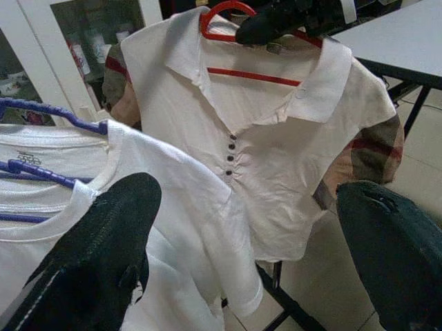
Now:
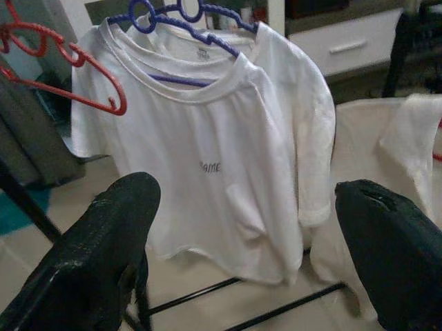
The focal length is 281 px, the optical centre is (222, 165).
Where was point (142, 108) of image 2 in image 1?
out of view
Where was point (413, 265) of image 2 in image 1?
on the gripper
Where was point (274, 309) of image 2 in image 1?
out of view
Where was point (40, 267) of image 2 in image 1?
on the gripper
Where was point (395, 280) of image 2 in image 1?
on the gripper
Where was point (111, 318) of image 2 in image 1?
on the gripper
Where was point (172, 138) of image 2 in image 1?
[13, 277]
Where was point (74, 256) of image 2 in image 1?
on the gripper
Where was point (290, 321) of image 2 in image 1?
out of view
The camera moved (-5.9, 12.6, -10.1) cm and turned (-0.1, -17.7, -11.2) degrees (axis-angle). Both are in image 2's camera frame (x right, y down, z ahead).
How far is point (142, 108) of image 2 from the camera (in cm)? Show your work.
Match in image 1: out of view, so can't triangulate
Depth ≈ 43.8 cm
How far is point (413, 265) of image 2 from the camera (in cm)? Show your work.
Match in image 1: it moves with the camera, so can't triangulate
Depth ≈ 6.4 cm
